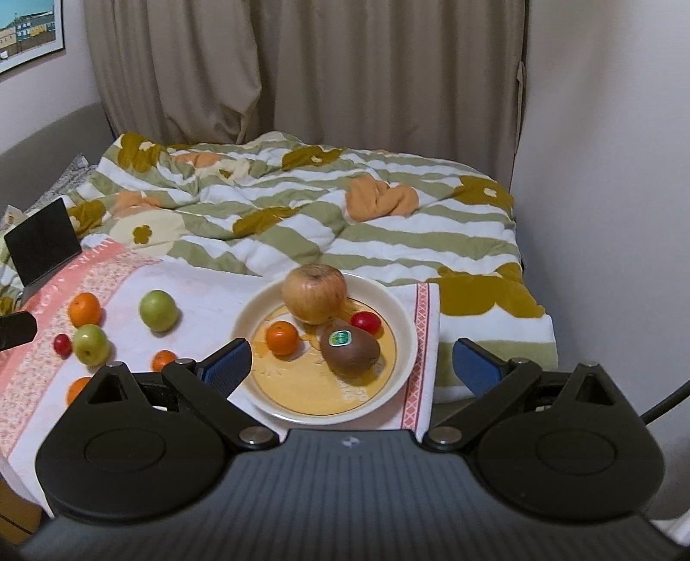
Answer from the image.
1. For the plate seen at column 399, row 310 to reach the location of the red cherry tomato seen at column 366, row 322, what distances along the camera's left/right, up/down and forward/back are needed? (in metres)
left 0.037 meters, then down 0.012 meters, then back 0.008 meters
2. Is the measured width of the apple below 0.15 meters? Yes or no?
yes
